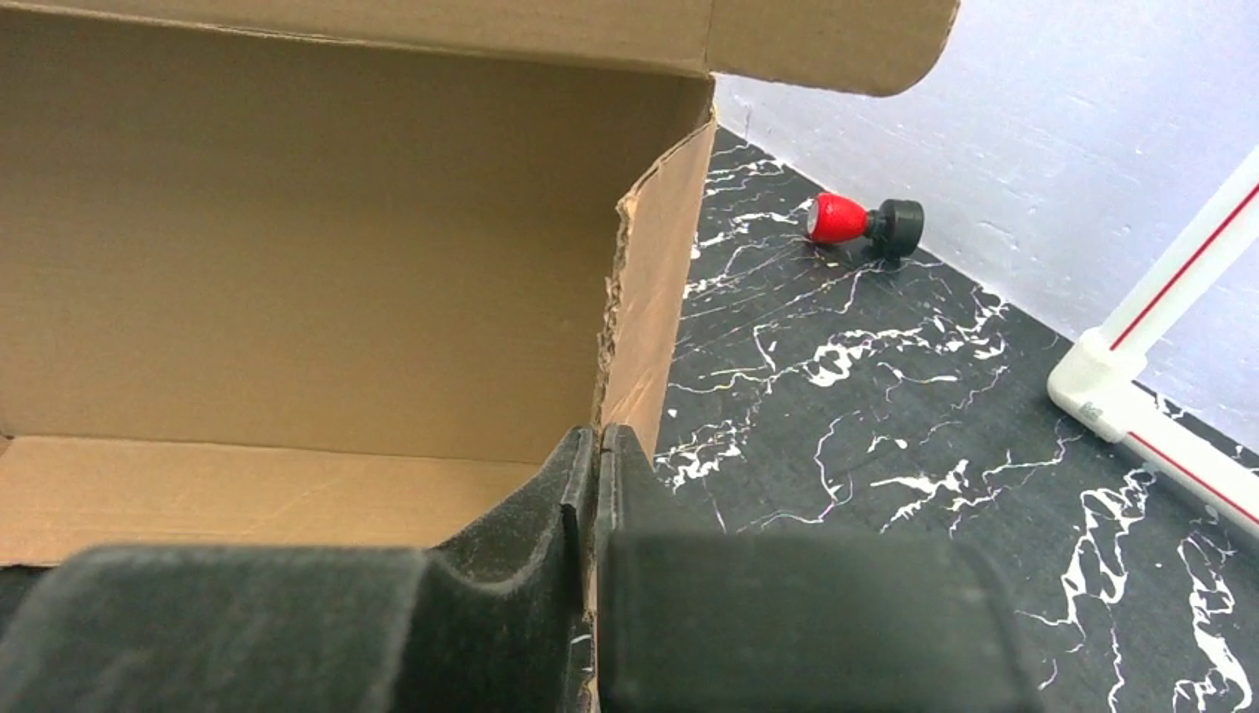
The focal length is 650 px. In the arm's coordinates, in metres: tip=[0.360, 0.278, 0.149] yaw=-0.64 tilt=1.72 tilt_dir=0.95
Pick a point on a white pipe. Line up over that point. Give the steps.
White pipe: pixel (1221, 230)
Spot straight below the gripper: (551, 677)
Offset right in the image ≈ 0.289 m
Offset up in the image ≈ 0.160 m
Image right, in the arm's axes = (cos(yaw), sin(yaw)) = (cos(-0.64), sin(-0.64)) = (0.802, -0.597)
Image up, in the arm's axes = (-sin(yaw), cos(yaw)) = (0.597, 0.802)
Move = offset right · image right + offset up · image up = 0.289 · (0.802, -0.597) + 0.160 · (0.597, 0.802) = (0.327, -0.044) m
Goal = tip + move = (0.360, 0.278) + (0.327, -0.044) = (0.687, 0.234) m
Distance to move = √(0.327² + (-0.044)²) = 0.330 m
Already lined up (within 0.02 m)? 0.330 ≥ 0.02, so no
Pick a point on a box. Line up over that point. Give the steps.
Box: pixel (352, 199)
Spot straight below the gripper: (551, 677)
Offset right in the image ≈ -0.077 m
Offset up in the image ≈ 0.076 m
Image right, in the arm's axes = (cos(yaw), sin(yaw)) = (cos(-0.64), sin(-0.64)) = (0.802, -0.597)
Image up, in the arm's axes = (-sin(yaw), cos(yaw)) = (0.597, 0.802)
Move = offset right · image right + offset up · image up = -0.077 · (0.802, -0.597) + 0.076 · (0.597, 0.802) = (-0.016, 0.107) m
Goal = tip + move = (0.360, 0.278) + (-0.016, 0.107) = (0.344, 0.385) m
Distance to move = √((-0.016)² + 0.107²) = 0.108 m
Already lined up (within 0.02 m)? 0.108 ≥ 0.02, so no
